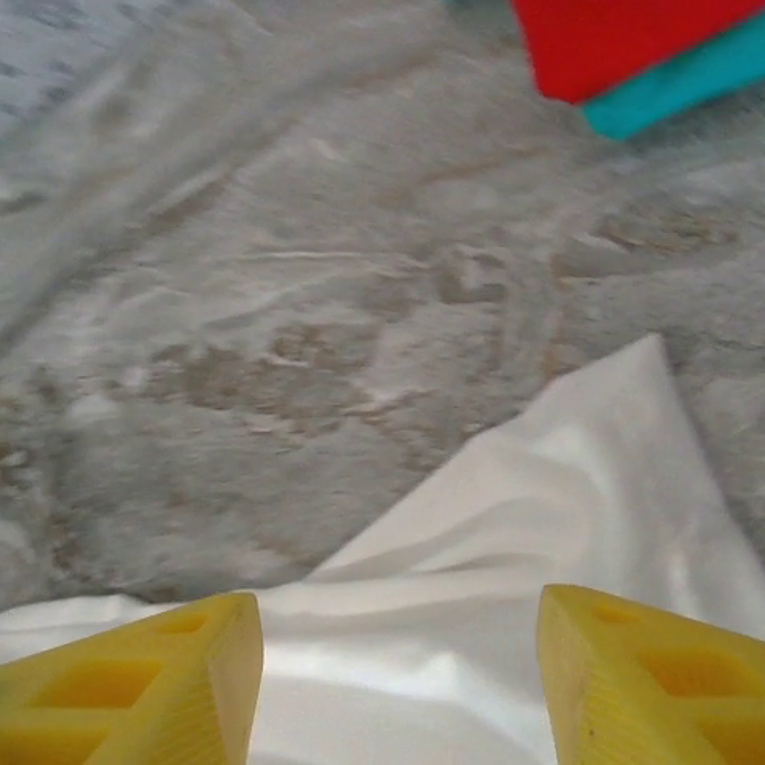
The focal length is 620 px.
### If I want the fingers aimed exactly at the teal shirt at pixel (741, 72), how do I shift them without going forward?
Right by 9.3 cm, up by 7.7 cm

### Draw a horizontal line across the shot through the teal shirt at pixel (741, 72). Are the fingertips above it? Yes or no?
No

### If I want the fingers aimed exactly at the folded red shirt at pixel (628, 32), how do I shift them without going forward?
Right by 6.4 cm, up by 8.7 cm

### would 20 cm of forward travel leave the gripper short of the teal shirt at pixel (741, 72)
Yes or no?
No

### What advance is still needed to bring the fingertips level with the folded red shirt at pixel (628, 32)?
12.2 cm

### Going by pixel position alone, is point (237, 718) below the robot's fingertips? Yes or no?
Yes

